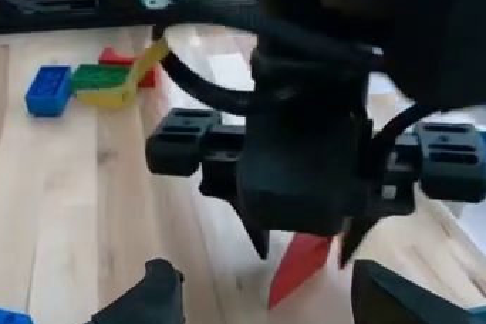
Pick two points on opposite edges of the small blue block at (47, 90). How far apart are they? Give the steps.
Real size ≈ 4.0 cm
Endpoints: (27, 90), (70, 90)
Size in pixels = 70 − 27 = 43 px
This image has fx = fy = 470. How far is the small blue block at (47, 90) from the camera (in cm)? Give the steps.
Distance from the camera = focal length × real size / size in pixels = 470 × 4.0 / 43 = 43.7 cm
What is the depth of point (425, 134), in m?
0.245
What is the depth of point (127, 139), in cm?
43.2
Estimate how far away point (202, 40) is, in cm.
59.4
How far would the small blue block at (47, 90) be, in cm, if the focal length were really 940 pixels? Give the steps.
Distance from the camera = focal length × real size / size in pixels = 940 × 4.0 / 43 = 87.4 cm
